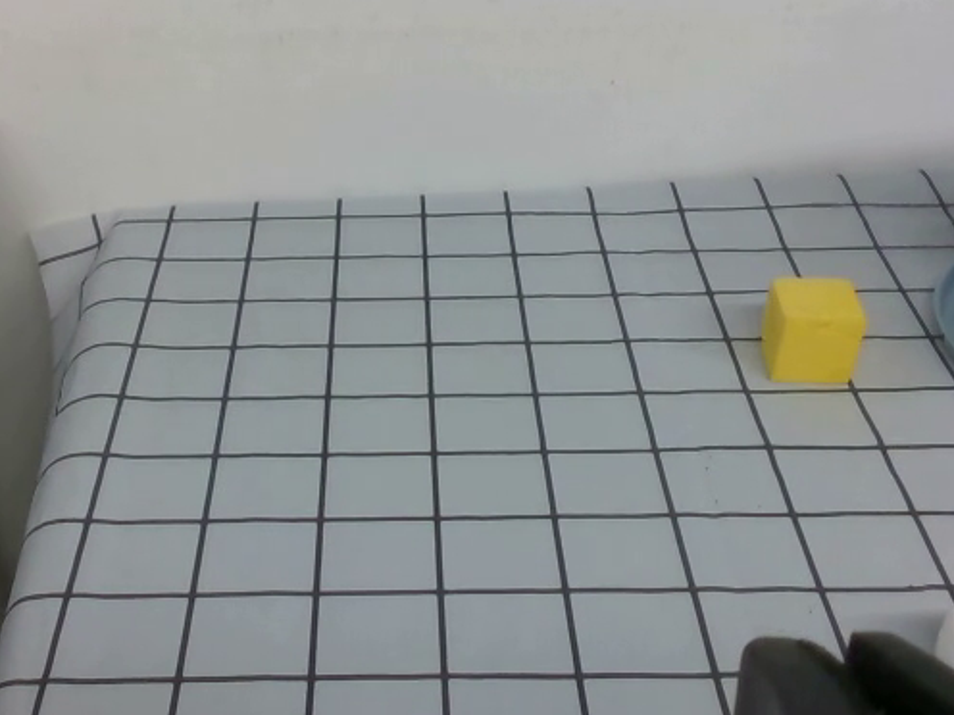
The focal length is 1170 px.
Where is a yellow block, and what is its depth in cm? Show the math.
Location: (814, 321)
Opposite edges: (762, 330), (864, 330)
Apparent span = 864 - 762 = 102 px
Actual span ~ 4.9 cm
Depth = focal length * actual span / apparent span = 1170 * 4.9 / 102 = 56.2 cm
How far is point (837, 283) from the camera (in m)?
0.603
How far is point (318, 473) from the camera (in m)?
0.557
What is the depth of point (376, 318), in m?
0.657
